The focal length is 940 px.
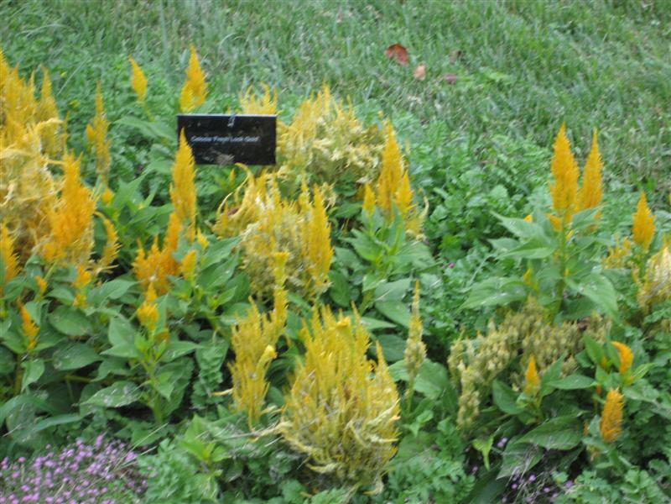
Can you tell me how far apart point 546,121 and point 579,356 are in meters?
2.15

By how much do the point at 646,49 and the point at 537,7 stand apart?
697 millimetres

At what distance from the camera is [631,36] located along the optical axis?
5527mm

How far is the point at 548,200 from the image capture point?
3797 mm

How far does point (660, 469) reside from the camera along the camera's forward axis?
2.91 m

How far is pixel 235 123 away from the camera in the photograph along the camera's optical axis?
376 cm

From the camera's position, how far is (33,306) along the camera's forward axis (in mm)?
3016

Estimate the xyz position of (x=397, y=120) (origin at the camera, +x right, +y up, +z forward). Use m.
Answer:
(0.30, 0.62, 4.47)

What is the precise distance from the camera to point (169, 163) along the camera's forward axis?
394 centimetres

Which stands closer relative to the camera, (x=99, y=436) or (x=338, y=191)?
(x=99, y=436)

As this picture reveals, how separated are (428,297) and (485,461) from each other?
82 cm

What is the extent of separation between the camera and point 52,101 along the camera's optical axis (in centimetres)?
392

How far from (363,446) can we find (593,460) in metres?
0.74

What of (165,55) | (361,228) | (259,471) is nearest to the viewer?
(259,471)

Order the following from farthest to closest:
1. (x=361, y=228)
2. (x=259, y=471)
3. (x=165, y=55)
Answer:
(x=165, y=55), (x=361, y=228), (x=259, y=471)

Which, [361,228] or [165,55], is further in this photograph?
[165,55]

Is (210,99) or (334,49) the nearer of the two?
(210,99)

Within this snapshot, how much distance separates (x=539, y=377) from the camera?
10.1 feet

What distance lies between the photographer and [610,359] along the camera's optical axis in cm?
302

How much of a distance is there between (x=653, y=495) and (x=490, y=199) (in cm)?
157

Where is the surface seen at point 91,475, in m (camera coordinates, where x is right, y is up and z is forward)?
(-0.74, -0.68, 2.88)

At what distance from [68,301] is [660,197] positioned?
2.82m

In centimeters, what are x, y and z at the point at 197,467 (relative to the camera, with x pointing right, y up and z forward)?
(-42, -66, 288)
